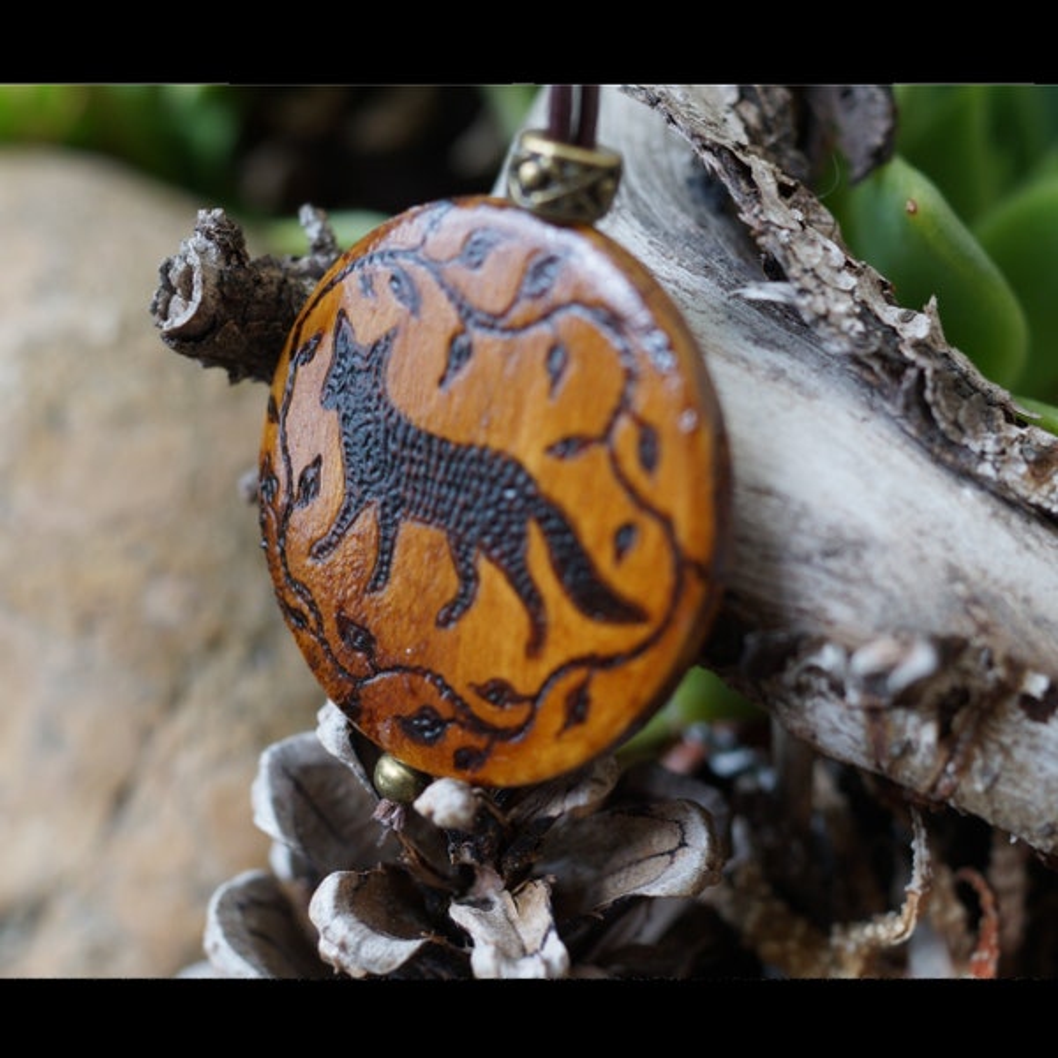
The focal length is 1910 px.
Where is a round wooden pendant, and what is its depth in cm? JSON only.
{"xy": [492, 489], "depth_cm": 13.1}
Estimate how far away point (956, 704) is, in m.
0.13
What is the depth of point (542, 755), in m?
0.13
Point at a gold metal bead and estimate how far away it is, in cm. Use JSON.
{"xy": [563, 178], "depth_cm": 13.0}
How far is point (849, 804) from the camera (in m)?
0.17
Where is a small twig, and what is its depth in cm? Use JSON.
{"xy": [237, 295], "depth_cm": 14.6}
